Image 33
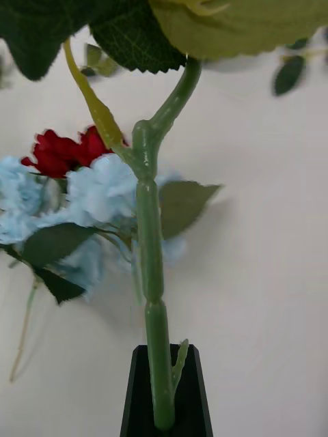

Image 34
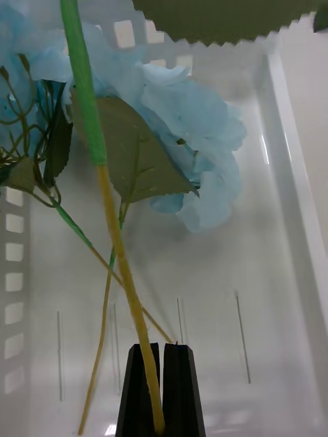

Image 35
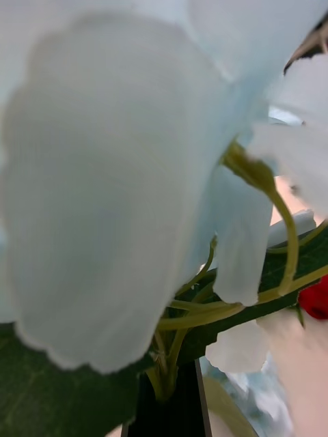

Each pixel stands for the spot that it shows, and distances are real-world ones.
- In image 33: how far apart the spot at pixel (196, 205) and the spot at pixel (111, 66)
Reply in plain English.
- 304 millimeters or so.
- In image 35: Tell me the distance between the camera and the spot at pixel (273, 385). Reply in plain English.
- 303 millimeters or so.
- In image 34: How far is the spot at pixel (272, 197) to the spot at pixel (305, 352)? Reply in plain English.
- They're about 133 millimeters apart.
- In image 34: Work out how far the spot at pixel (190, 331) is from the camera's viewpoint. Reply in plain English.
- About 229 millimeters.
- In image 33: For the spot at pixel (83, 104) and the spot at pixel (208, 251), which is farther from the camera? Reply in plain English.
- The spot at pixel (83, 104) is farther.
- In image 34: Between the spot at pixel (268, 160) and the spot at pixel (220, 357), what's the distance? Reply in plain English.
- Somewhere around 182 millimeters.
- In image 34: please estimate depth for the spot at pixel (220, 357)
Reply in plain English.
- The spot at pixel (220, 357) sits about 223 millimeters away.
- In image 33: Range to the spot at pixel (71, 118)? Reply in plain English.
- It's about 485 millimeters away.
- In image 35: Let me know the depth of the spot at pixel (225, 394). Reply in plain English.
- 319 millimeters.
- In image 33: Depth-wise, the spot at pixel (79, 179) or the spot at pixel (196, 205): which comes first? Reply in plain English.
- The closer one is the spot at pixel (79, 179).
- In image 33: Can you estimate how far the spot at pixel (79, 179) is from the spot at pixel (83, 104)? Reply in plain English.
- It's about 286 millimeters.
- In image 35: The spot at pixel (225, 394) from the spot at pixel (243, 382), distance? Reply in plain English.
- Roughly 26 millimeters in a straight line.
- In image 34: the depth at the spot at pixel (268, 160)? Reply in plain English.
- Close to 252 millimeters.
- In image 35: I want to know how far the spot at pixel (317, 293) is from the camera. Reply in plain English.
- I'd estimate 331 millimeters.
